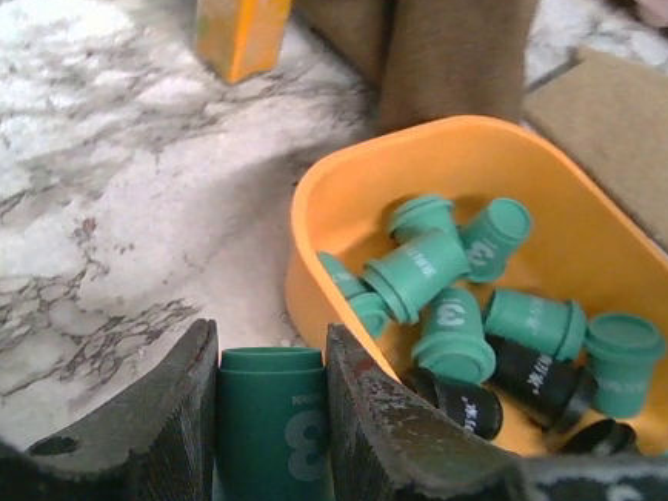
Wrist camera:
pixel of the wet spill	No wet spill in this image.
pixel of the marble table	(x=68, y=246)
the orange storage basket @ (x=591, y=255) range from camera (cm)	31.6
